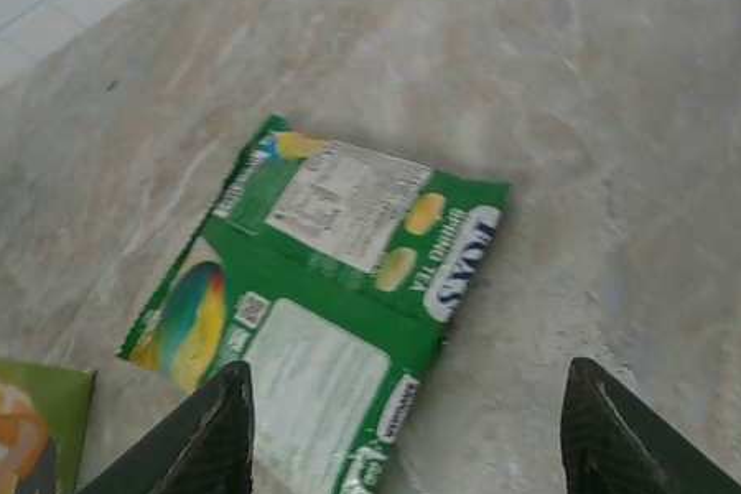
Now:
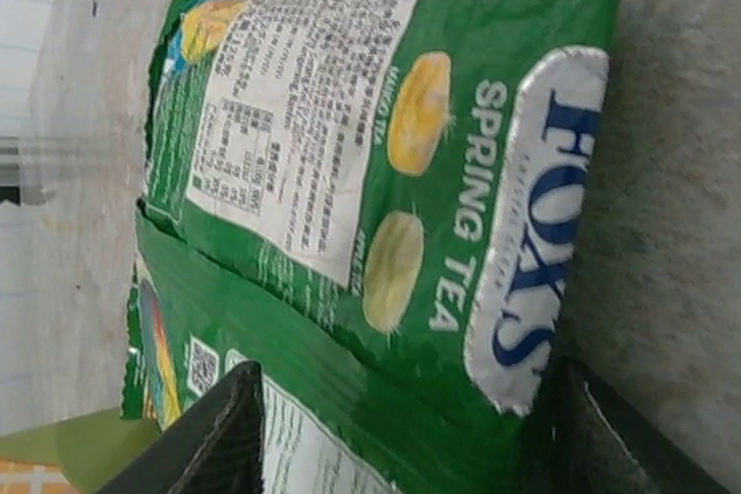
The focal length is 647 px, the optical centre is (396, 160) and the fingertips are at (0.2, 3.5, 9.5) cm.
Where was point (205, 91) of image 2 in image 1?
[293, 175]
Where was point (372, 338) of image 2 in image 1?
[379, 293]
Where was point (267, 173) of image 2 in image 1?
[328, 222]
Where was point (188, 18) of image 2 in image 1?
[280, 135]
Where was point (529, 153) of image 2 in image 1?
[466, 235]
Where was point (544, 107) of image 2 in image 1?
[474, 221]
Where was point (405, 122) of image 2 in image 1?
[417, 214]
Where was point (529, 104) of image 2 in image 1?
[470, 219]
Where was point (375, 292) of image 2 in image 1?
[384, 276]
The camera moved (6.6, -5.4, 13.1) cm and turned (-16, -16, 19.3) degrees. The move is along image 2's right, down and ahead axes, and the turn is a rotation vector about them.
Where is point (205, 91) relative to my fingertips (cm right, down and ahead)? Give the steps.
Same point in image 1: (293, 175)
Lens distortion: small
Corrected for the turn = (293, 175) rotated by (16, 16, -19.3) degrees = (452, -3)
Parallax in x = 452 - 205 = 247 px
Pixels from centre = 452 - 396 = 56 px
Depth = (focal length · move right - pixels from centre · move ahead) / parallax = (647 · 6.6 - 56 · 13.1) / 247 = (4270.2 - 733.6) / 247 = 3536.6 / 247 = 14.3 cm
Right of the camera = (x - centre x) · depth / focal length = (205 - 396) · 14.3 / 647 = -4.2 cm
Down from the camera = (y - centre y) · depth / focal length = (91 - 160) · 14.3 / 647 = -1.5 cm
From the fingertips = (right, down, depth) - fingertips = (-4.2, -1.5, 14.3) - (0.2, 3.5, 9.5) = (-4.4, -5.0, 4.8) cm
Between the fingers? no
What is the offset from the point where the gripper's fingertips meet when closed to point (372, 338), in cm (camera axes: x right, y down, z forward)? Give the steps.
Same point in image 1: (379, 293)
Lens distortion: small
Corrected for the turn = (379, 293) rotated by (16, 16, -19.3) degrees = (575, 81)
Parallax in y = 81 - 338 = -257 px
Pixels from centre = 81 - 160 = -79 px
Depth = (focal length · move down - pixels from centre · move ahead) / parallax = (647 · (-5.4) - (-79) · 13.1) / (-257) = (-3493.8 - (-1034.9)) / (-257) = -2458.9 / (-257) = 9.6 cm
Right of the camera = (x - centre x) · depth / focal length = (372 - 396) · 9.6 / 647 = -0.4 cm
Down from the camera = (y - centre y) · depth / focal length = (338 - 160) · 9.6 / 647 = 2.6 cm
From the fingertips = (right, down, depth) - fingertips = (-0.4, 2.6, 9.6) - (0.2, 3.5, 9.5) = (-0.6, -0.9, 0.1) cm
Between the fingers? yes
